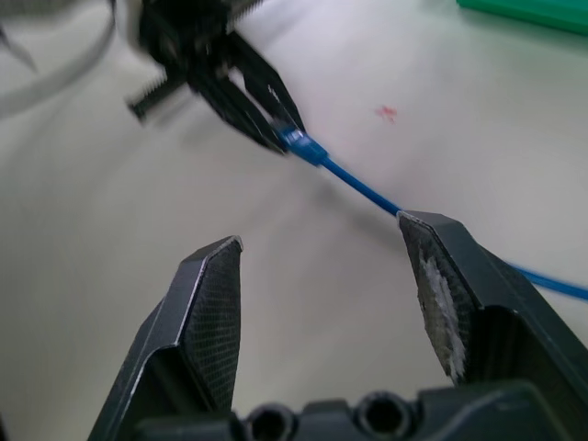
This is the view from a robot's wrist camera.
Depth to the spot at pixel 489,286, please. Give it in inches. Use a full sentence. The spot at pixel 489,286 sits 2.5 in from the camera.
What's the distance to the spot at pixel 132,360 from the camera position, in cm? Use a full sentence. From where the picture was taken, the spot at pixel 132,360 is about 6.2 cm away.
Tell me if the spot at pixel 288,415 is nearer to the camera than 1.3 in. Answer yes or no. No.
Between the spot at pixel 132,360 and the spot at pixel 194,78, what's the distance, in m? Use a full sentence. The distance from the spot at pixel 132,360 to the spot at pixel 194,78 is 0.172 m.
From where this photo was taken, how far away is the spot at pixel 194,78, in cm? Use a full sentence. Along the camera's viewing axis, the spot at pixel 194,78 is 19.8 cm out.
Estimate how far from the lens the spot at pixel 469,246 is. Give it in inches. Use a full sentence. The distance between the lens and the spot at pixel 469,246 is 2.8 in.
